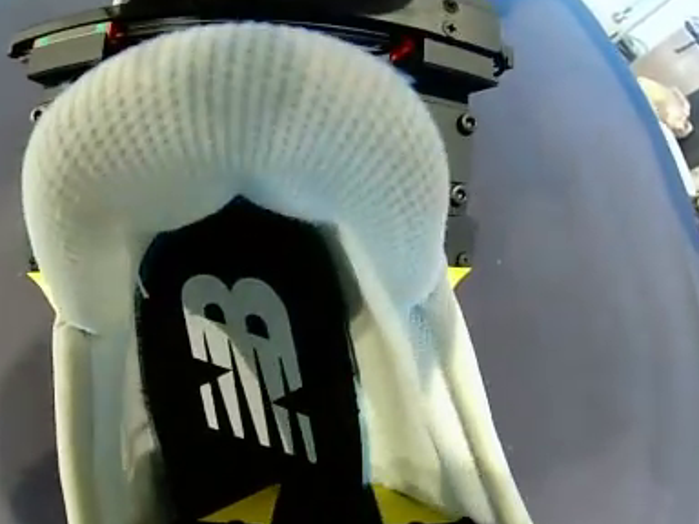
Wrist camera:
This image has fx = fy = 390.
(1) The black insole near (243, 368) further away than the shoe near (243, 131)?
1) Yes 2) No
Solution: 1
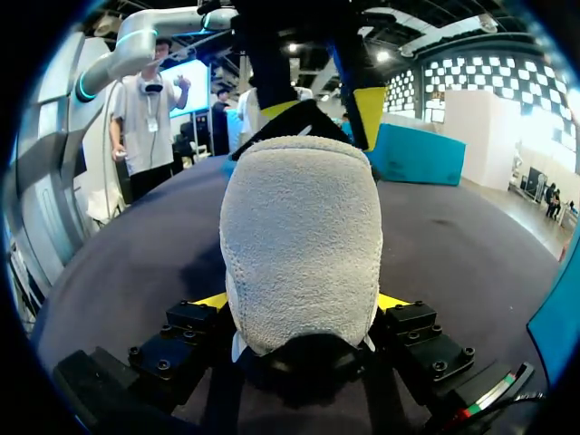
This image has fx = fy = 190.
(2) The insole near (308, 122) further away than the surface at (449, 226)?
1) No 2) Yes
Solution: 1
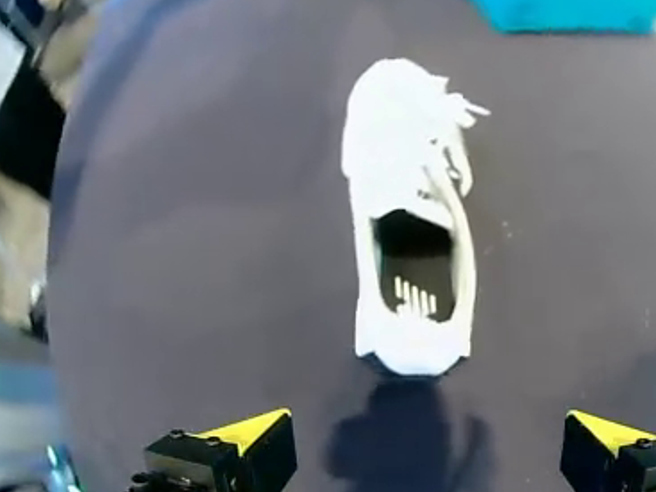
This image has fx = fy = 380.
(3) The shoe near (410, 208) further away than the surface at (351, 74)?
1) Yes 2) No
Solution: 2
